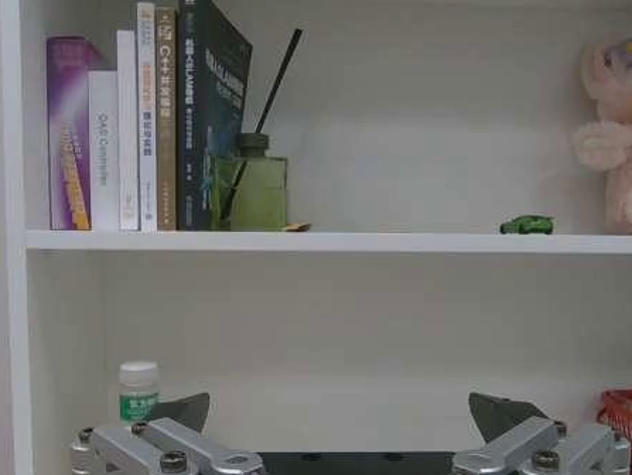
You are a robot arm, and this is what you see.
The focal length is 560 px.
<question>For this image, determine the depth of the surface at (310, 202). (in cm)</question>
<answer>Estimated at 79.3 centimetres.</answer>
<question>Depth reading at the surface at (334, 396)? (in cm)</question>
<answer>It's about 79.6 centimetres away.</answer>
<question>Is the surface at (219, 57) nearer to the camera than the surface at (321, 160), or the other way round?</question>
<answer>The surface at (219, 57) is nearer the lens.</answer>
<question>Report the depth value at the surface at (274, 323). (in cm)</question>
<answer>I'd say 78.9 centimetres.</answer>
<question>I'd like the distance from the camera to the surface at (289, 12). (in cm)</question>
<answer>Roughly 78.7 centimetres.</answer>
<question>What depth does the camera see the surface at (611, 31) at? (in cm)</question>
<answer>The camera is 81.8 centimetres from the surface at (611, 31).</answer>
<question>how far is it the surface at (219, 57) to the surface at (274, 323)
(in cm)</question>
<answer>35.8 centimetres</answer>
